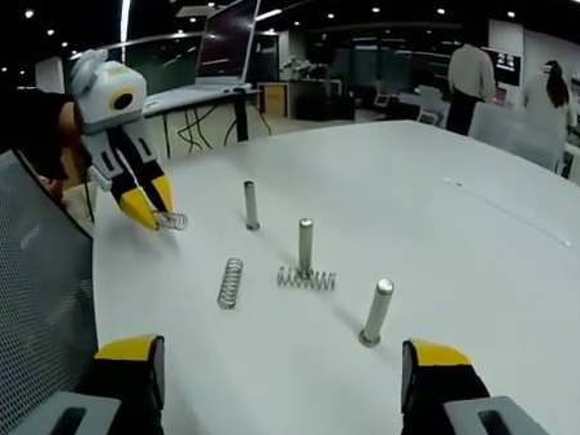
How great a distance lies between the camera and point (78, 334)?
186 mm

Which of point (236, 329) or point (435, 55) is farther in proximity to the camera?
point (435, 55)

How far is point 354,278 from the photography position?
252 millimetres

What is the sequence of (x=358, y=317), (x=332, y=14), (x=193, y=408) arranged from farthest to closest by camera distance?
(x=332, y=14) → (x=358, y=317) → (x=193, y=408)

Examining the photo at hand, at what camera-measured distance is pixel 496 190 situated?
1.466 feet

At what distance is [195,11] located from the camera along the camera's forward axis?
12.152 feet

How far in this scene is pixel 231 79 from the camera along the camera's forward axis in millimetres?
587

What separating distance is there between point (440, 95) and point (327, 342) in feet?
12.934

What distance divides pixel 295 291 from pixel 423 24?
549.7cm

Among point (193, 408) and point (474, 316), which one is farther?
point (474, 316)

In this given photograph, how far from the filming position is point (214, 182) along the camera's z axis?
0.464m

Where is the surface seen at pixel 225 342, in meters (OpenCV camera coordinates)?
(-0.049, 0.095, 0.190)

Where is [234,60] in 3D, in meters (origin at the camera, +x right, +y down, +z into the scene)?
(-0.129, -0.376, 0.571)

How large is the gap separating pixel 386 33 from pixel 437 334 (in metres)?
5.539

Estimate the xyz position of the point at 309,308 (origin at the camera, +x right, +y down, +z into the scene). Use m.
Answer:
(0.017, 0.076, 0.222)

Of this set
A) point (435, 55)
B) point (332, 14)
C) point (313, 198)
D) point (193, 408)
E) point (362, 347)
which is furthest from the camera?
point (332, 14)

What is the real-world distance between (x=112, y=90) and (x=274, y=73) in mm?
5300

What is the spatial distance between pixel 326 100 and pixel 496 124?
148.18 inches

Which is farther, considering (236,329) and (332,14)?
(332,14)

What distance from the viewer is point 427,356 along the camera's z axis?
2.96 inches

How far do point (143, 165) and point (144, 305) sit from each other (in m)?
0.148

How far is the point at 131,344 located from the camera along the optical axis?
7.2cm

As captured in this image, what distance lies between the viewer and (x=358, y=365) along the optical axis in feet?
0.561
